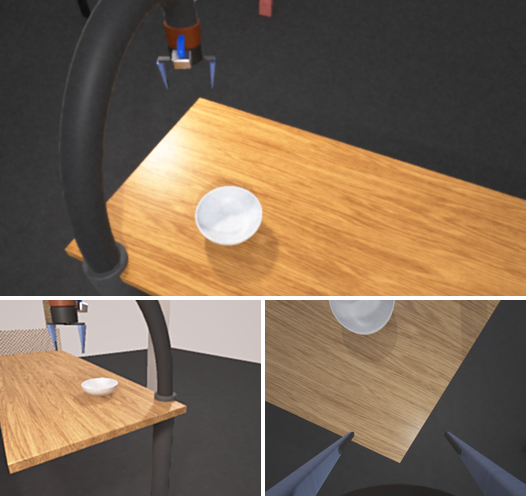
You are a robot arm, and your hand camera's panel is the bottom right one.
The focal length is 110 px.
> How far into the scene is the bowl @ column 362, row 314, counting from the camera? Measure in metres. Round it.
0.29 metres
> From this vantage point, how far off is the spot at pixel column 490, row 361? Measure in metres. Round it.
1.00 metres
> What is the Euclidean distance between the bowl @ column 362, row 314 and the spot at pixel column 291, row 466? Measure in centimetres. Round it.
183 centimetres
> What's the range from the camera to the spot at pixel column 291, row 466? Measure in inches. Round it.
50 inches
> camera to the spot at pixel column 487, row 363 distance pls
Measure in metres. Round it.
1.00 metres
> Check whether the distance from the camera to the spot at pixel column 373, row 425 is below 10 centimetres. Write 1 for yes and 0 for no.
0
